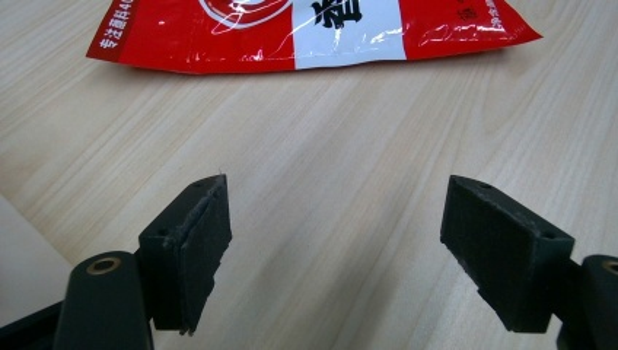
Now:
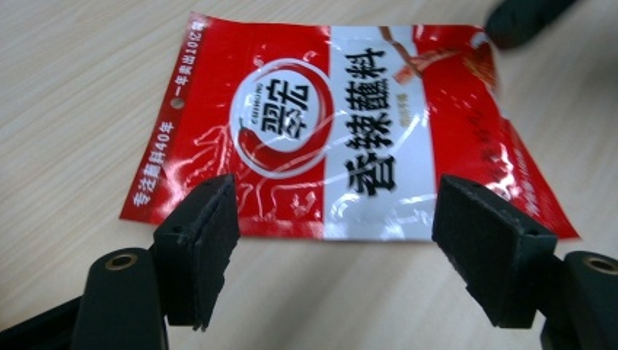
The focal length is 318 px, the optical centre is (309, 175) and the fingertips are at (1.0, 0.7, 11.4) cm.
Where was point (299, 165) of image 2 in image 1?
[266, 14]
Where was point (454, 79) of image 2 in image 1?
out of view
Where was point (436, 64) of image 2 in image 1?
out of view
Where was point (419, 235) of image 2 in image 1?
[389, 57]
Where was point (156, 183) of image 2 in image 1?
[123, 32]
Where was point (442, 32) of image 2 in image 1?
out of view
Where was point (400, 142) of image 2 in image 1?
out of view
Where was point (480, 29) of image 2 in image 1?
out of view
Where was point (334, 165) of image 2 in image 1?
[301, 8]
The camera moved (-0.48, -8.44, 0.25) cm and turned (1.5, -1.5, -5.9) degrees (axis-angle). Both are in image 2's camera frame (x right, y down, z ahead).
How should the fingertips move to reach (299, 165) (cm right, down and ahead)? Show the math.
In image 1: (266, 14)
Lens distortion: small
Without the rotation = (266, 14) rotated by (-1.5, 1.5, 5.9) degrees = (291, 22)
Shift in y = 22 - 165 = -143 px
Pixels from centre = 22 - 175 = -153 px
Depth = (focal length * move down - pixels from centre * move ahead) / shift = (318 * (-8.44) - (-153) * 0.25) / (-143) = (-2683.92 - (-38.25)) / (-143) = -2645.67 / (-143) = 18.5 cm
Right of the camera = (x - centre x) * depth / focal length = (299 - 309) * 18.5 / 318 = -0.6 cm
Down from the camera = (y - centre y) * depth / focal length = (165 - 175) * 18.5 / 318 = -0.6 cm
Offset = (right, down, depth) - fingertips = (-0.6, -0.6, 18.5) - (1.0, 0.7, 11.4) = (-1.6, -1.3, 7.1) cm
Would the fingertips close on that exact spot? no
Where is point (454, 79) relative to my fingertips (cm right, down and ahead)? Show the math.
In image 1: out of view, so can't triangulate
Estimated depth ~ 20.0 cm
Right of the camera = (x - centre x) * depth / focal length = (454 - 309) * 20.0 / 318 = 9.1 cm
Down from the camera = (y - centre y) * depth / focal length = (79 - 175) * 20.0 / 318 = -6.0 cm
Offset = (right, down, depth) - fingertips = (9.1, -6.0, 20.0) - (1.0, 0.7, 11.4) = (8.1, -6.7, 8.6) cm
Would the fingertips close on that exact spot? no
